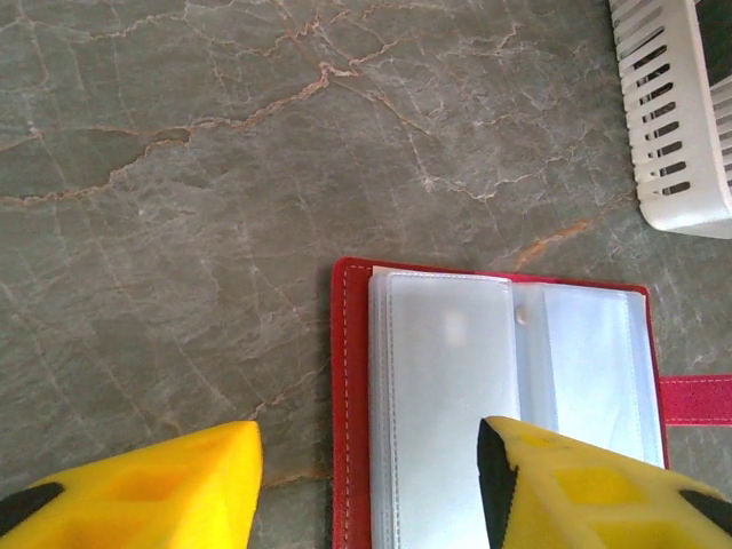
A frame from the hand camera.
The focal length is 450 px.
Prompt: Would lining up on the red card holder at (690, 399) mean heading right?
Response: yep

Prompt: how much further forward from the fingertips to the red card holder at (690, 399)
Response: approx. 87 mm

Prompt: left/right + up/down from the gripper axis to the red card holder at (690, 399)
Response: right 144 mm, down 64 mm

